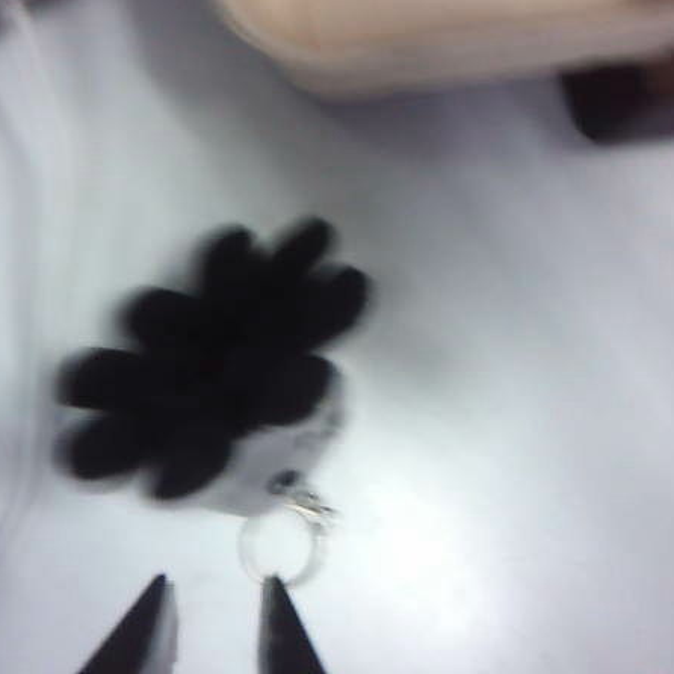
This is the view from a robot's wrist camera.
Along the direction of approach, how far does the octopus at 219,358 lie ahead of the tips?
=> Approx. 8.2 cm
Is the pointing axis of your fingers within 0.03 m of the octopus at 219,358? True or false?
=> True
